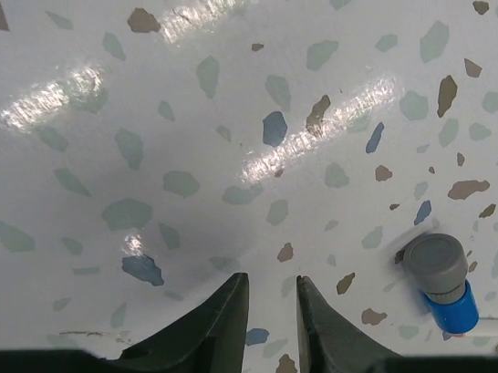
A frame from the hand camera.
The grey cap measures 3 centimetres across.
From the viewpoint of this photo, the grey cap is 20 centimetres away.
